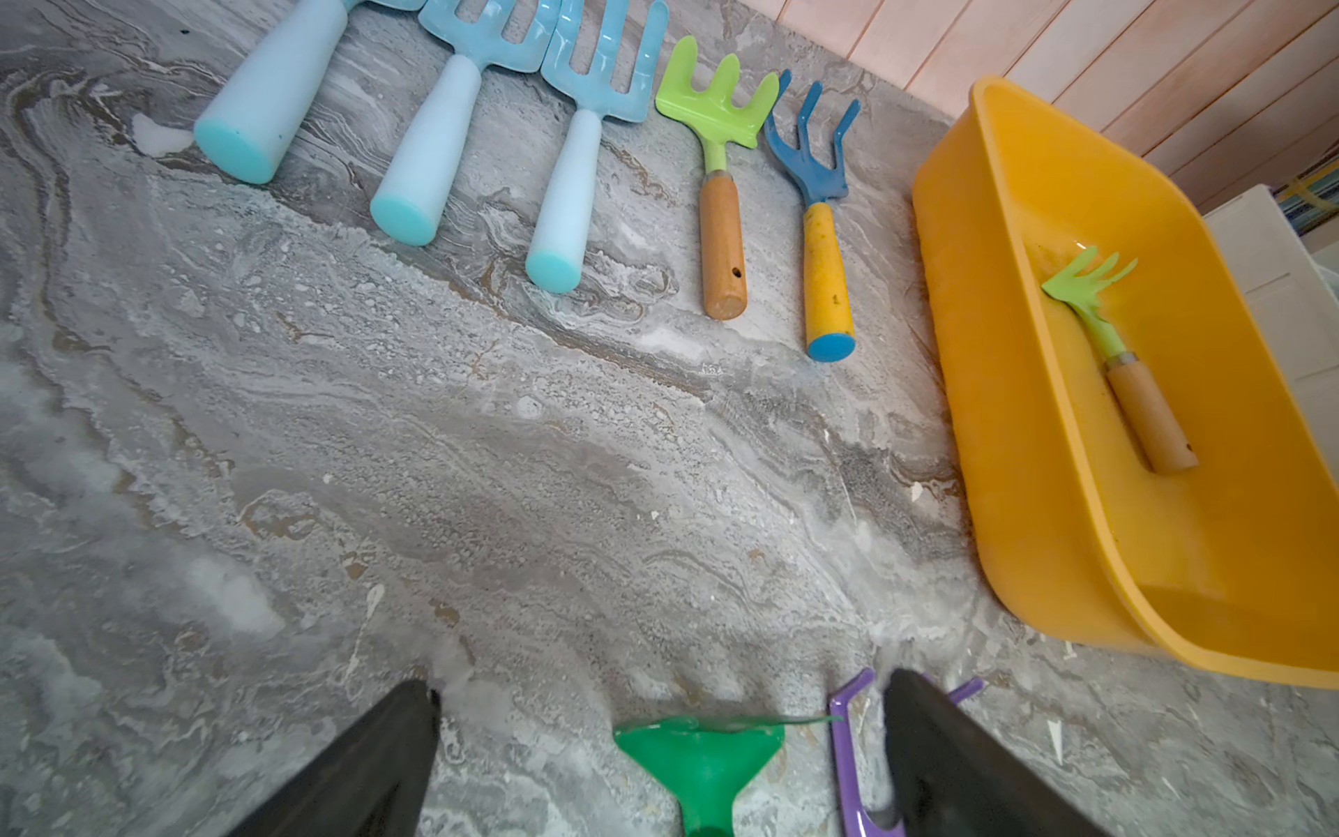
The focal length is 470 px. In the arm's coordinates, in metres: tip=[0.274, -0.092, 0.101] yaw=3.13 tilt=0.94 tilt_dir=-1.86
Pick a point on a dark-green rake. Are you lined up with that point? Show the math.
Dark-green rake: at (703, 754)
Where the gripper would land if lowered straight down: (576, 672)
Gap right in the picture ≈ 0.047 m
Gap up in the picture ≈ -0.026 m
Picture right, in the arm's axes = (cos(yaw), sin(yaw)) = (cos(3.13), sin(3.13)) = (-1.000, 0.012)
Picture up, in the arm's axes = (-sin(yaw), cos(yaw)) = (-0.012, -1.000)
Move = gap right * picture right + gap up * picture up = 0.047 * (-1.000, 0.012) + (-0.026) * (-0.012, -1.000) = (-0.047, 0.027) m
Goal = tip + move = (0.274, -0.092) + (-0.047, 0.027) = (0.227, -0.065) m
Length of the move = sqrt((-0.047)^2 + 0.027^2) = 0.054 m
Lined up (within 0.02 m)? 0.054 >= 0.02, so no
